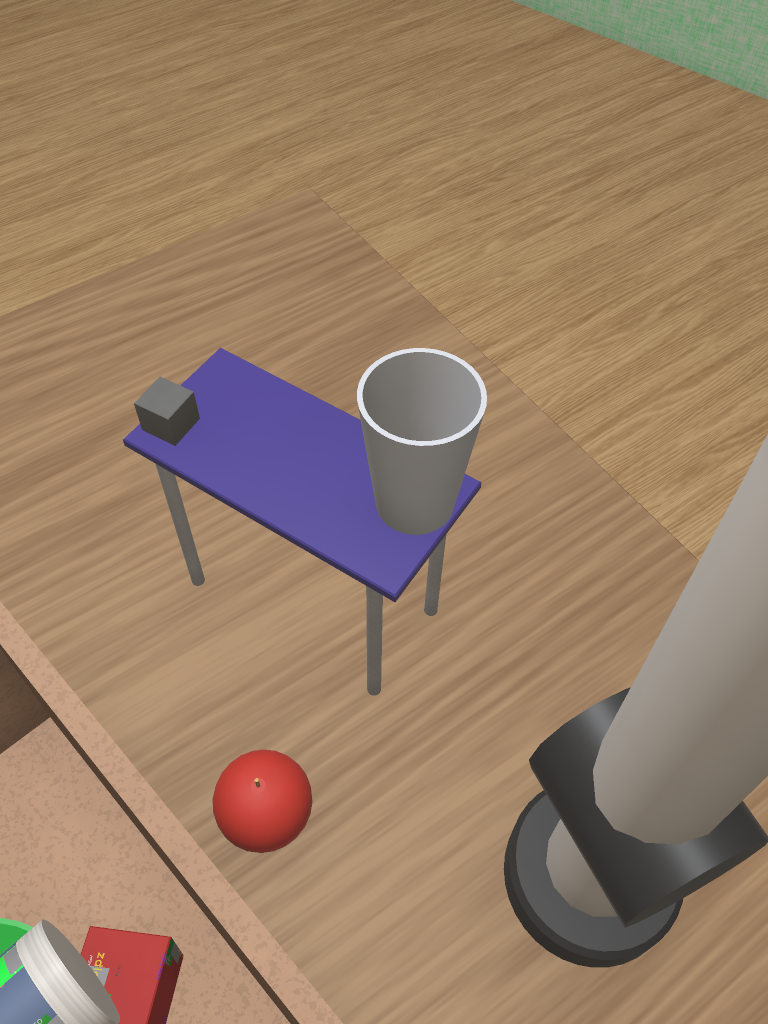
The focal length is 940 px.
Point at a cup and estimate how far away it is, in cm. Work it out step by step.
Location: (419, 412)
Opposite edges: (383, 519), (436, 350)
Span in pixels = sqrt((436 - 383)**2 + (519 - 350)**2) = 177 px
True span ~ 10.6 cm
Distance = focal length * true span / span in pixels = 940 * 10.6 / 177 = 56.3 cm
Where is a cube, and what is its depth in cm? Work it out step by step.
Location: (167, 410)
Opposite edges: (147, 432), (186, 388)
Span in pixels = sqrt((186 - 147)**2 + (432 - 388)**2) = 59 px
True span ~ 3.9 cm
Distance = focal length * true span / span in pixels = 940 * 3.9 / 59 = 62.1 cm
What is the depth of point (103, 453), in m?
0.806
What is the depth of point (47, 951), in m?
0.463
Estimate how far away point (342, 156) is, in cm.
242.0
